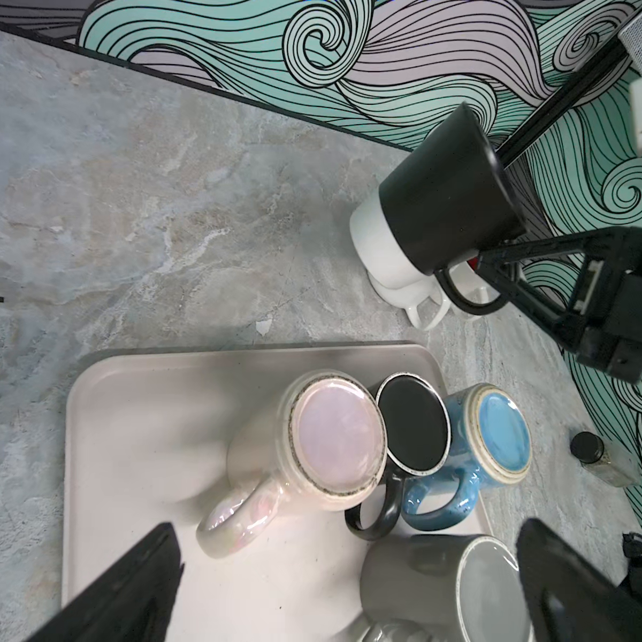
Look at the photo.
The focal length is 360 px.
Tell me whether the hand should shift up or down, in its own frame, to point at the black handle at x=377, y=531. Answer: down
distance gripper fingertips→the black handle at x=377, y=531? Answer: ~20.8 cm
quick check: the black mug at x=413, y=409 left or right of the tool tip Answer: right
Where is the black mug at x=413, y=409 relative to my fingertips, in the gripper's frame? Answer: right by 5.6 cm, down by 10.8 cm, forward by 18.2 cm
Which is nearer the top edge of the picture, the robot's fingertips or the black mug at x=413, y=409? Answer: the black mug at x=413, y=409
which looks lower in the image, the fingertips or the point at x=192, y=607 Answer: the point at x=192, y=607
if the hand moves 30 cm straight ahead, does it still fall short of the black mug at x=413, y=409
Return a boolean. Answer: false
